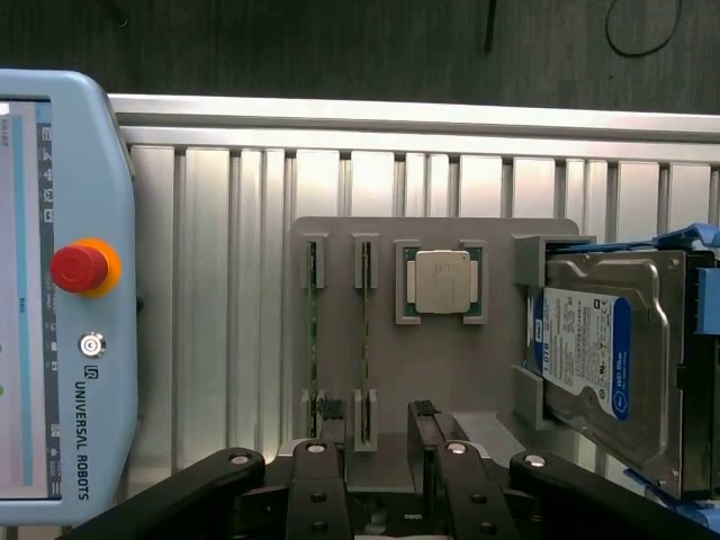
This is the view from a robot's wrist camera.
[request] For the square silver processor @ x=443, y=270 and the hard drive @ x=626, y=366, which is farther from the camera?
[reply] square silver processor
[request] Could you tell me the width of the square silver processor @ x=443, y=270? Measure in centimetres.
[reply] 3.9
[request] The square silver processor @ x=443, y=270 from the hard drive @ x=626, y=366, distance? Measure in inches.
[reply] 5.0
